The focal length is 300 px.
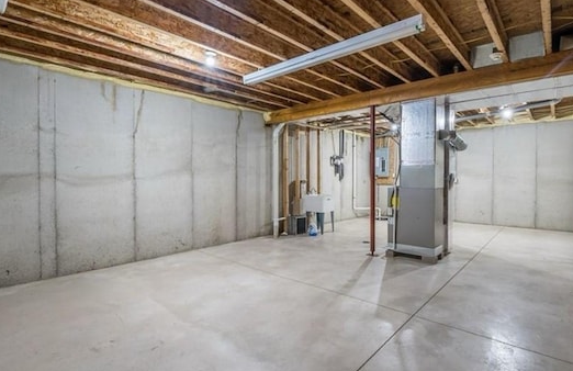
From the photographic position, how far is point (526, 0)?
2353mm

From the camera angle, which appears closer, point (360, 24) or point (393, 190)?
point (360, 24)

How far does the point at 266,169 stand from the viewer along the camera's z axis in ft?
20.4

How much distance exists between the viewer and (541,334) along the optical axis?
7.09ft

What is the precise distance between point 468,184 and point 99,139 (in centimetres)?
787

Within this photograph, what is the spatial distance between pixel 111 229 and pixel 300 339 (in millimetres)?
3278

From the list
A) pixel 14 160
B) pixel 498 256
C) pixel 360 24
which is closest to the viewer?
pixel 360 24

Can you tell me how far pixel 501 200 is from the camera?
6900mm

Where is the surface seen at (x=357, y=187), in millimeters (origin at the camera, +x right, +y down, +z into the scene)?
(2138, 45, 8755)

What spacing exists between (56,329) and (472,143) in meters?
8.45

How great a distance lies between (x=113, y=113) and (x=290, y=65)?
2.66 meters

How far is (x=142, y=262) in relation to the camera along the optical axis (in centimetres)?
442

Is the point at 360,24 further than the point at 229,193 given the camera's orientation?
No

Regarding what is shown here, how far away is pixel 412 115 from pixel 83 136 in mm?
4480

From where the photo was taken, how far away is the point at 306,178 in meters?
6.86

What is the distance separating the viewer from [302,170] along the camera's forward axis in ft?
22.5

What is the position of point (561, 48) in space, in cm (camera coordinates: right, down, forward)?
(283, -140, 286)

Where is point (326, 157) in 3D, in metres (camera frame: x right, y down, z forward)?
(1.07, -0.73, 7.67)

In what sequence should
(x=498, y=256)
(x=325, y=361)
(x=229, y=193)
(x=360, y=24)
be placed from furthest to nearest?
(x=229, y=193)
(x=498, y=256)
(x=360, y=24)
(x=325, y=361)

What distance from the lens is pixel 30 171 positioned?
369 cm

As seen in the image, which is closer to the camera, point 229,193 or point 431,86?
point 431,86

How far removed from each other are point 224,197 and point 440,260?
12.1 ft

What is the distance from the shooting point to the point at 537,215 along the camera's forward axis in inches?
254
